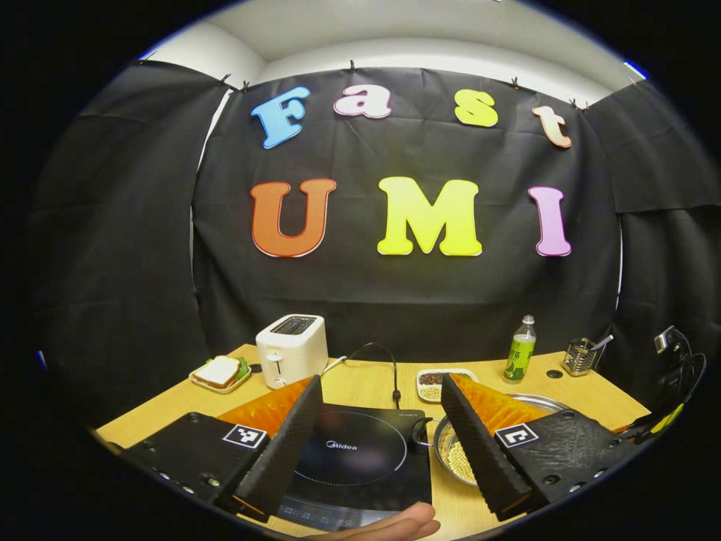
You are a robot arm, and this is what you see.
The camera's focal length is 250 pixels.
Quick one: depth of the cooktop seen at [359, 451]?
It's roughly 261 mm from the lens.

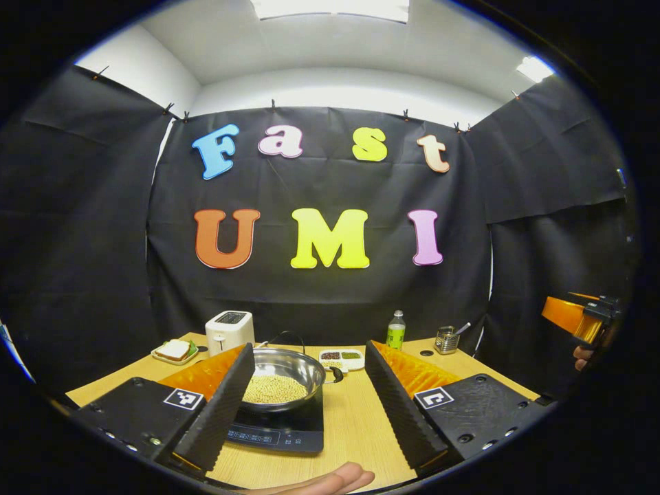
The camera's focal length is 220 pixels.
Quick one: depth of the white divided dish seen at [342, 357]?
It's roughly 681 mm from the lens.

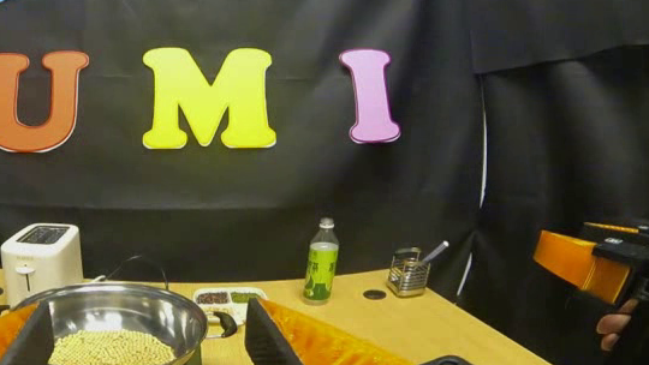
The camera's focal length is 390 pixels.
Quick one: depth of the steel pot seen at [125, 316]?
It's roughly 510 mm from the lens.

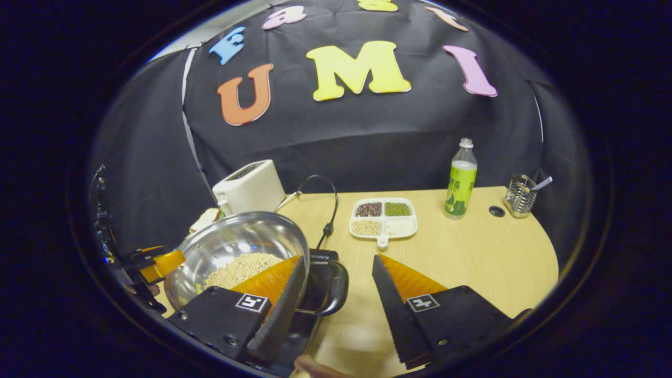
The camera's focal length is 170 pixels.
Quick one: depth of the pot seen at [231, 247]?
It's roughly 252 mm from the lens.

